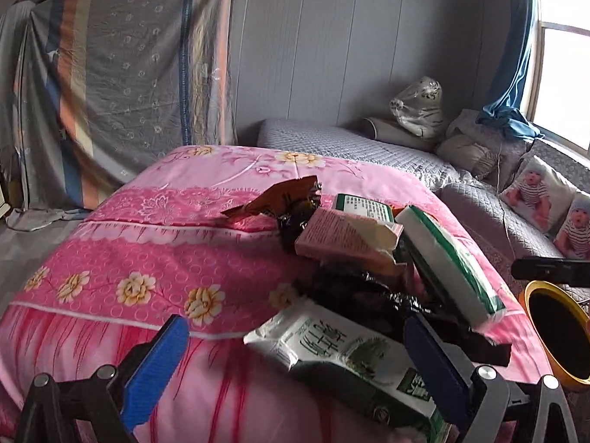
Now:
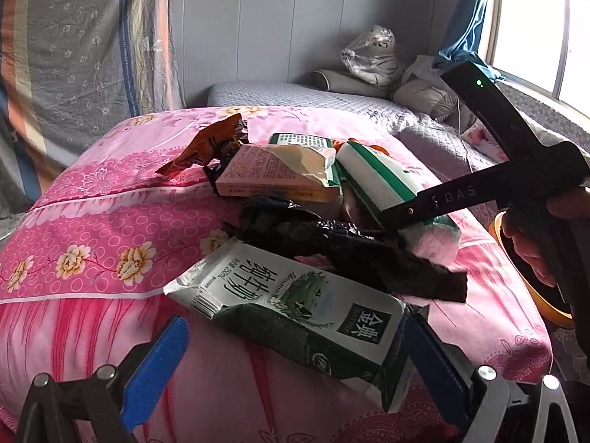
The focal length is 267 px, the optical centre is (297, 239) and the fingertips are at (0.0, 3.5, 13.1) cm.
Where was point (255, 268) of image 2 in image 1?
[327, 329]
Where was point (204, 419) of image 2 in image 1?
out of view
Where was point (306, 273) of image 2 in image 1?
[372, 338]
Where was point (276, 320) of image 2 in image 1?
[349, 377]
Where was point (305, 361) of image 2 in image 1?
[366, 411]
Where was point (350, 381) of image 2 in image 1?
[404, 429]
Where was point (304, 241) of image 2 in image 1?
[376, 310]
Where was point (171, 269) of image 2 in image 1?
[243, 316]
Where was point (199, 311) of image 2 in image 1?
[275, 361]
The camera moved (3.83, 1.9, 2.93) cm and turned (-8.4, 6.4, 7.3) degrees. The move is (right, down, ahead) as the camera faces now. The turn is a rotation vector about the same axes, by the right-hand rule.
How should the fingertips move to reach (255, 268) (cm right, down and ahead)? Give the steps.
Match in image 1: (327, 329)
Lens distortion: small
With the camera's turn undone = (327, 329) rotated by (8.4, -6.4, -7.3) degrees = (305, 284)
Shift in x = 305 - 255 = 50 px
Pixels from centre = 305 - 297 = 8 px
Depth = (focal length · move right - pixels from centre · move ahead) / shift = (267 · 3.83 - 8 · 2.93) / 50 = (1022.61 - 23.44) / 50 = 999.17 / 50 = 20.0 cm
Right of the camera = (x - centre x) · depth / focal length = (255 - 297) · 20.0 / 267 = -3.1 cm
Down from the camera = (y - centre y) · depth / focal length = (268 - 239) · 20.0 / 267 = 2.2 cm
From the fingertips = (right, down, depth) - fingertips = (-3.1, 2.2, 20.0) - (0.0, 3.5, 13.1) = (-3.1, -1.3, 6.9) cm
Between the fingers? no
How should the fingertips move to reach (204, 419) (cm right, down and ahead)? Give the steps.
Match in image 1: out of view, so can't triangulate
Depth ≈ 12.6 cm
Right of the camera ≈ -5.6 cm
Down from the camera ≈ 10.8 cm
From the fingertips = (right, down, depth) - fingertips = (-5.6, 10.8, 12.6) - (0.0, 3.5, 13.1) = (-5.6, 7.3, -0.5) cm
Between the fingers? no
